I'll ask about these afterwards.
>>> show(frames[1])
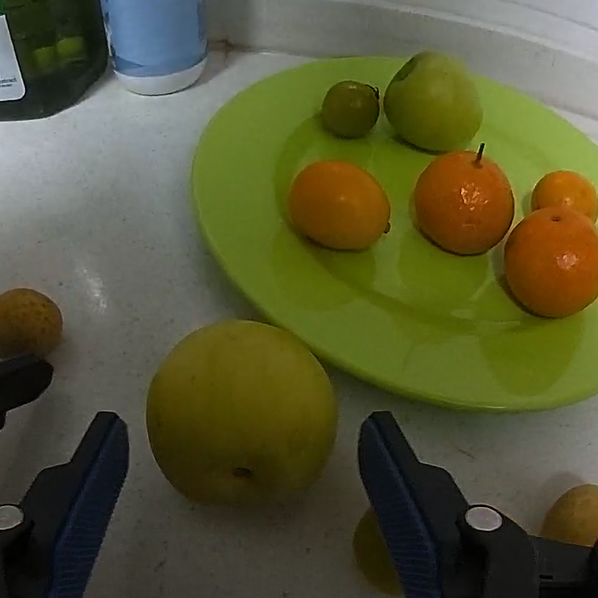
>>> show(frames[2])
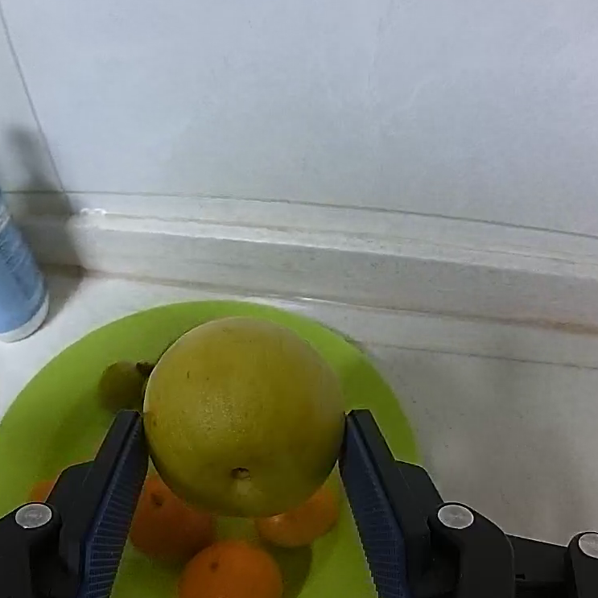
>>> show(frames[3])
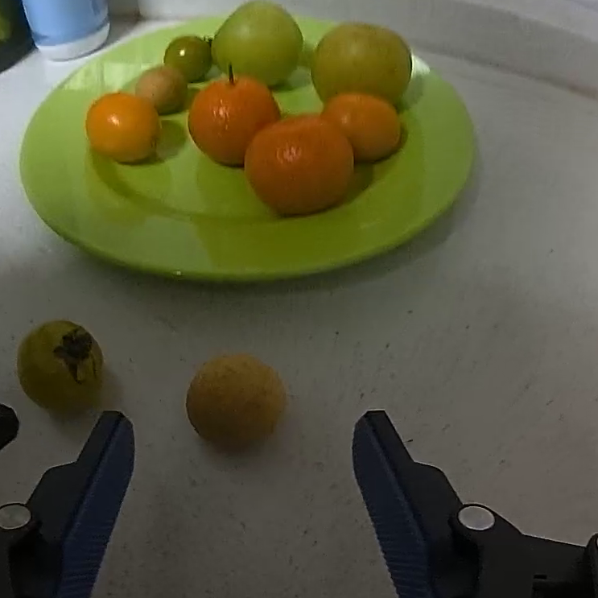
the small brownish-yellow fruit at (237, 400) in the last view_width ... 1.1 inches
